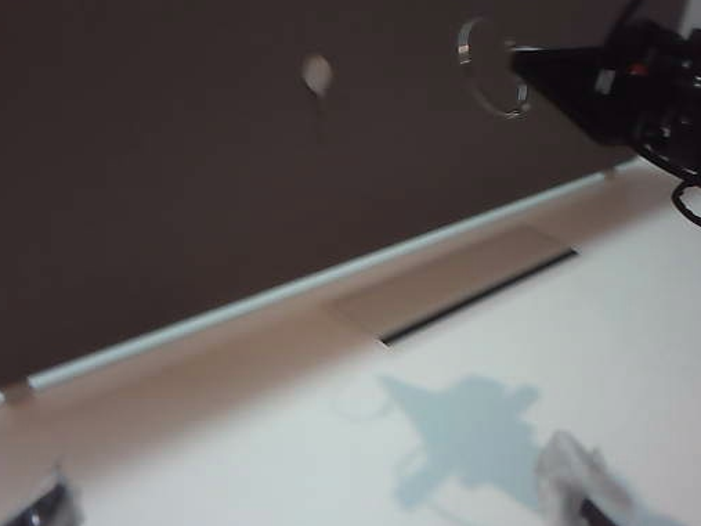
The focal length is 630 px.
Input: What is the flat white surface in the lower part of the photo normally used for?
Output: It looks like a tabletop or desk, which is normally used for placing things on.
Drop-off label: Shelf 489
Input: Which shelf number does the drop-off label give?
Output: Shelf 489
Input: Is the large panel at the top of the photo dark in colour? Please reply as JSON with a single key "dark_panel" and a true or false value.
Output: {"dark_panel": true}
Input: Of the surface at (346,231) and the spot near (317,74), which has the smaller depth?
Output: The spot near (317,74) sits closer.
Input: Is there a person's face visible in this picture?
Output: No, there is no face visible in the picture.
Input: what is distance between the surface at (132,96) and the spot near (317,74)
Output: It's about 0.18 m.
